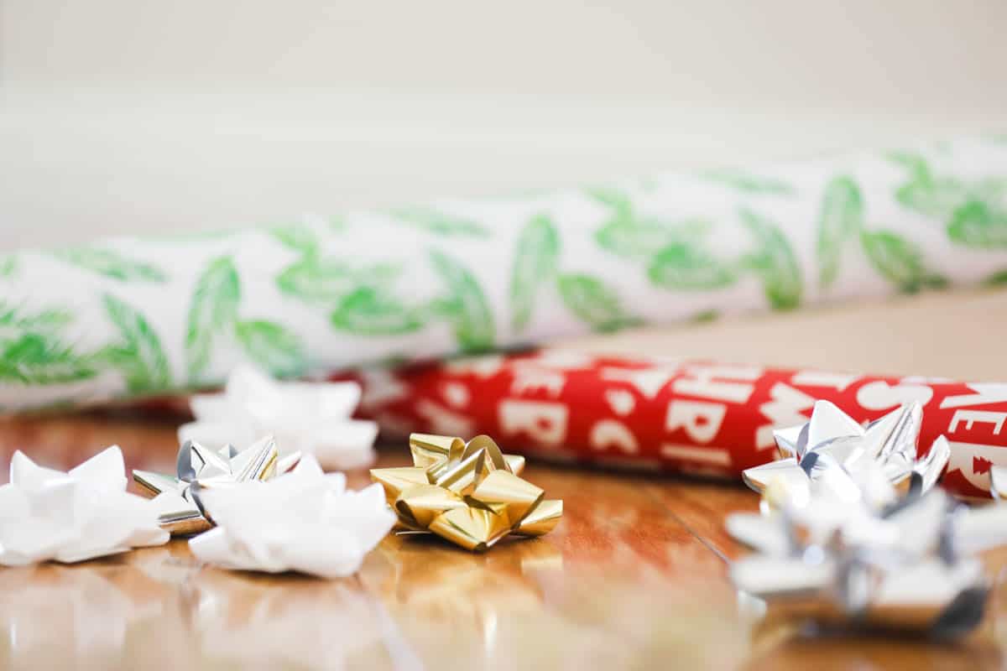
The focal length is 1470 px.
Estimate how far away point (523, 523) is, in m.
0.38
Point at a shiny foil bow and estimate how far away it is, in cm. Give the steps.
Position in the image: (853, 455)
Edge pixels: (744, 470), (950, 449)
Apparent size = √((950 − 744)² + (470 − 449)²) = 207 px
True size ≈ 4.9 cm
Depth = focal length × true size / apparent size = 1470 × 4.9 / 207 = 34.8 cm
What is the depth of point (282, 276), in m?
0.54
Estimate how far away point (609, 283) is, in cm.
55.4
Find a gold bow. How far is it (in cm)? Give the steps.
Position in the image: (465, 492)
Edge pixels: (373, 470), (562, 514)
Apparent size = √((562 − 373)² + (514 − 470)²) = 194 px
True size ≈ 5.0 cm
Depth = focal length × true size / apparent size = 1470 × 5.0 / 194 = 37.9 cm
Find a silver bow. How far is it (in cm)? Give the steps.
Position in the image: (207, 475)
Edge pixels: (157, 502), (298, 454)
Apparent size = √((298 − 157)² + (502 − 454)²) = 149 px
True size ≈ 3.8 cm
Depth = focal length × true size / apparent size = 1470 × 3.8 / 149 = 37.5 cm
